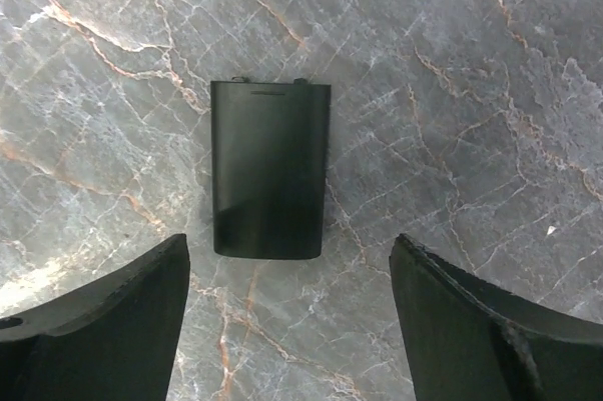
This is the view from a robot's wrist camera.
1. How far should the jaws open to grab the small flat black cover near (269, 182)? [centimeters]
approximately 3.9 centimeters
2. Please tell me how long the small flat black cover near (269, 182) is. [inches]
approximately 2.4 inches
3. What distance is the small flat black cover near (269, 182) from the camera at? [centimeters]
approximately 14.7 centimeters
